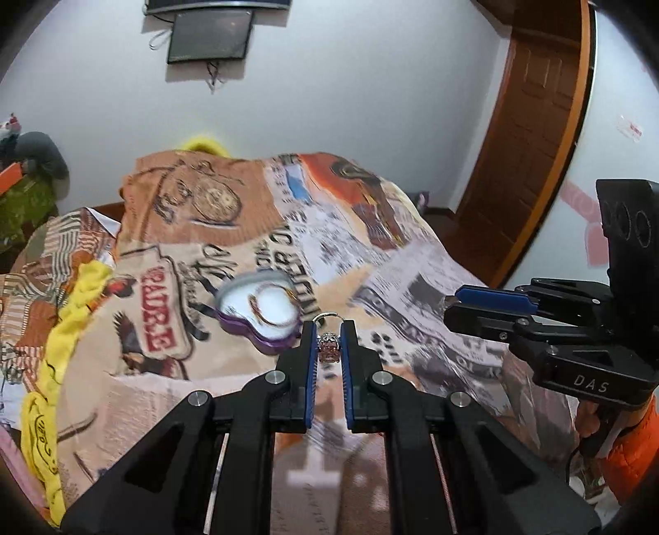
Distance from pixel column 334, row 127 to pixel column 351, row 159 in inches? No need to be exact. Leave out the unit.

10

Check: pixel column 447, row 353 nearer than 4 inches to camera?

no

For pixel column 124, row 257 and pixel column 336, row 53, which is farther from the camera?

pixel column 336, row 53

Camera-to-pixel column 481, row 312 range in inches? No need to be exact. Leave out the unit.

5

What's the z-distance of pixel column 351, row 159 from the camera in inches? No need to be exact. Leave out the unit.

59

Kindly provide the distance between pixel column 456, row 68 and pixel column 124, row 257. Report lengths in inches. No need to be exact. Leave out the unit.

82

